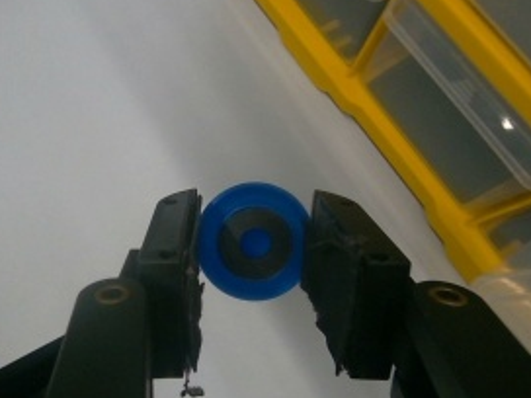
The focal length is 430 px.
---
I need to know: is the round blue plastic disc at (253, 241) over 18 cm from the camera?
no
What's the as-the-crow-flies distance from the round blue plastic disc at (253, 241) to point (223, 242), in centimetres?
The round blue plastic disc at (253, 241) and point (223, 242) sit about 0.6 cm from each other.
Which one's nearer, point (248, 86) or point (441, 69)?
From the camera's viewpoint, the closer of point (248, 86) and point (441, 69) is point (441, 69).
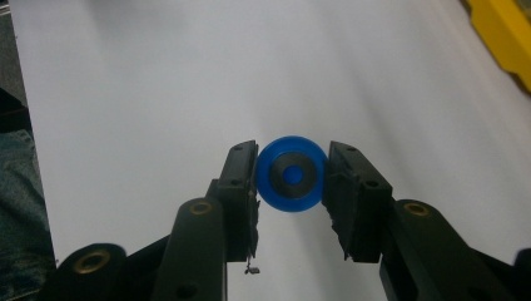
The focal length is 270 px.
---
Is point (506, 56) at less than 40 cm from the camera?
yes
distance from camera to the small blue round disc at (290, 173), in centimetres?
Relative to the camera, the small blue round disc at (290, 173) sits at a depth of 8.5 cm.
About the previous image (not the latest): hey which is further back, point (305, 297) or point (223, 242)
Comparing point (305, 297) with point (223, 242), the object at greater depth is point (305, 297).
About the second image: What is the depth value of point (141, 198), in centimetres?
The z-distance from the camera to point (141, 198) is 20.6 cm.
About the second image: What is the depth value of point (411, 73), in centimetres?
Point (411, 73) sits 22.3 cm from the camera.
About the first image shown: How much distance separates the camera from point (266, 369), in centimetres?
Point (266, 369) lies at roughly 26.0 cm from the camera.
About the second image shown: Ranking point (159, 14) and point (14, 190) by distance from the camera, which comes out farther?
Seen from the camera, of point (159, 14) and point (14, 190) the further one is point (14, 190).
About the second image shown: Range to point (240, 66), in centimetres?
Point (240, 66) has a depth from the camera of 22.9 cm.
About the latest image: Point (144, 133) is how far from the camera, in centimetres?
Point (144, 133) lies at roughly 21.8 cm from the camera.
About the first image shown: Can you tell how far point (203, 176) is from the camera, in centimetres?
The camera is separated from point (203, 176) by 28.9 cm.
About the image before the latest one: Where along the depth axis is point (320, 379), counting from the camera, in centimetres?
The estimated depth of point (320, 379) from the camera is 26.3 cm.
